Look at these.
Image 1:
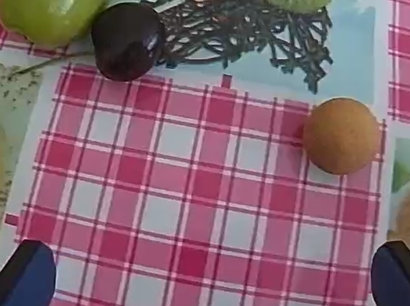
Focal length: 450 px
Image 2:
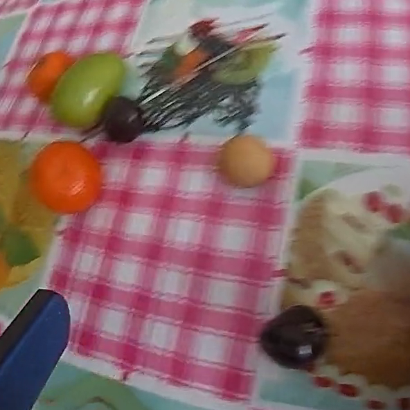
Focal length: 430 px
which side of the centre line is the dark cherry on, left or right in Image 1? Left.
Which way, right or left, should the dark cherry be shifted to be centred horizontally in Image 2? Left.
